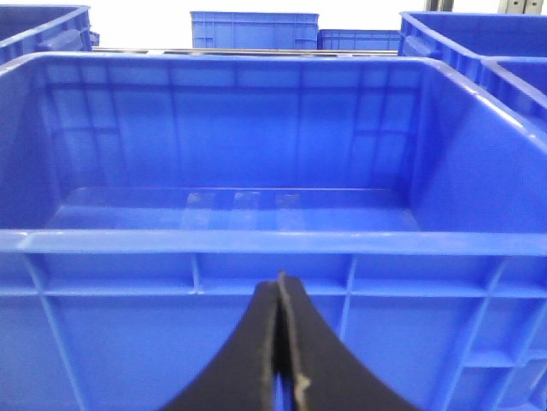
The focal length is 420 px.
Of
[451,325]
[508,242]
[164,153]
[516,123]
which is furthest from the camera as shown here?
[164,153]

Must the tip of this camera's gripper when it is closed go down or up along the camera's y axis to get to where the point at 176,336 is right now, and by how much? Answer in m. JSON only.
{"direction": "down", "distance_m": 0.034}

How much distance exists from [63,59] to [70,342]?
324 millimetres

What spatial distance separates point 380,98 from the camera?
0.434 metres

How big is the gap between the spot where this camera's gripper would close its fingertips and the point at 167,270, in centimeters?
7.4

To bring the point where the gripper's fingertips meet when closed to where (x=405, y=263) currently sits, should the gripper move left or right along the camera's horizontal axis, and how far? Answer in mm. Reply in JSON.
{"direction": "right", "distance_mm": 52}

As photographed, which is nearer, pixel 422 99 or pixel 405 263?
pixel 405 263

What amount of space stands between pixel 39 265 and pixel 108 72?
30.6 centimetres

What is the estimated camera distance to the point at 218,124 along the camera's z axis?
45.2 cm

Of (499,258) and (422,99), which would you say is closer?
(499,258)

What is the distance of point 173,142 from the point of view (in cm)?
46.2

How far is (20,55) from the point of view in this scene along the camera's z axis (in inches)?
18.89

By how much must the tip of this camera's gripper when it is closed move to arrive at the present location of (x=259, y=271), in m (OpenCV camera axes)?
(-0.008, -0.001, 0.058)

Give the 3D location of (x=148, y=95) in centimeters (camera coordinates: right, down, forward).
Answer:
(-13.4, -10.5, 43.6)

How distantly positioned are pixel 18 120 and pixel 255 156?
229 mm

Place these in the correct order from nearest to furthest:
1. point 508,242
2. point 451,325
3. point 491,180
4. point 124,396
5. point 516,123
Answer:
1. point 508,242
2. point 451,325
3. point 124,396
4. point 516,123
5. point 491,180

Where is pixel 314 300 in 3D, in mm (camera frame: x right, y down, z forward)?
(17, 45, 185)

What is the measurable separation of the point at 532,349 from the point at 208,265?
0.159 m

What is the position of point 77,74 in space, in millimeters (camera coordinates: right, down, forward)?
(-201, -123, 426)

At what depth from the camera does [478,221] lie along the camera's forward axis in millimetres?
319

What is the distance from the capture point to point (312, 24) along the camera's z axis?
115.1 centimetres

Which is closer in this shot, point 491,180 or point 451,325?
point 451,325

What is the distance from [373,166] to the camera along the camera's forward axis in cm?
47.5

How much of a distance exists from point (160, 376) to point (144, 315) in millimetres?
45

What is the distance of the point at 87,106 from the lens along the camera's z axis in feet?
1.451

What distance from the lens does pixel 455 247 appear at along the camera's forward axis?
0.539 feet

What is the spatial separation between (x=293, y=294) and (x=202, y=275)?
82mm
